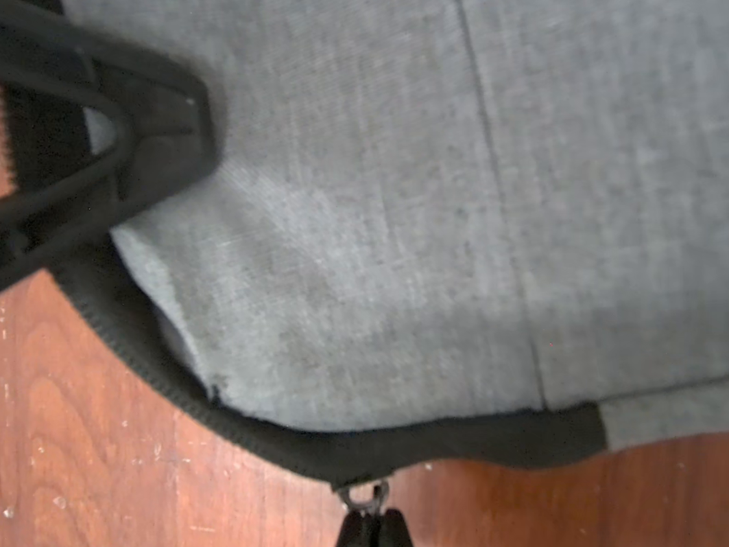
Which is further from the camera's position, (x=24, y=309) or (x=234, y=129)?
(x=24, y=309)

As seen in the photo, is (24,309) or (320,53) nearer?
(320,53)

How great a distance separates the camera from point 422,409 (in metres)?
0.10

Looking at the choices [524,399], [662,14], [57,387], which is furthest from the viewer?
[57,387]

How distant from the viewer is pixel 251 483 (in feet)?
0.44

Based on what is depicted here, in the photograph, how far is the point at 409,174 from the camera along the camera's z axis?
0.278 ft

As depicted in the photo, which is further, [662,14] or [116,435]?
[116,435]

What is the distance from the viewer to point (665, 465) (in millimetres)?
99

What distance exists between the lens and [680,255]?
7.7 cm

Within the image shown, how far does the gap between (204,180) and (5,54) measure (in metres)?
0.04

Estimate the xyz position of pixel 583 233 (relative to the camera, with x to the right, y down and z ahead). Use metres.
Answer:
(0.038, -0.007, 0.079)

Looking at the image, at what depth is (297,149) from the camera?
90 mm

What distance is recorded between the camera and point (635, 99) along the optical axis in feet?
0.24

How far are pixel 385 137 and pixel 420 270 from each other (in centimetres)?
2.4

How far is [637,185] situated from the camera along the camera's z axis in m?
0.07

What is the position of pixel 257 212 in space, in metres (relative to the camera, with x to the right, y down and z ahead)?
(-0.021, -0.011, 0.093)

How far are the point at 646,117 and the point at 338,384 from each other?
75 millimetres

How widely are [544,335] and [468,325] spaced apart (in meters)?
0.01

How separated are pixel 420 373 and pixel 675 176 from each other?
2.23 inches

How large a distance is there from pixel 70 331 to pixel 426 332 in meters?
0.12

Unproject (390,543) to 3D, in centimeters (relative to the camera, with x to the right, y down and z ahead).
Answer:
(0.5, 4.4, 8.1)

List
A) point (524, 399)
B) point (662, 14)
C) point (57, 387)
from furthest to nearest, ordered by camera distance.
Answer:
point (57, 387), point (524, 399), point (662, 14)

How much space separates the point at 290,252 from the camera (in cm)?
9.3
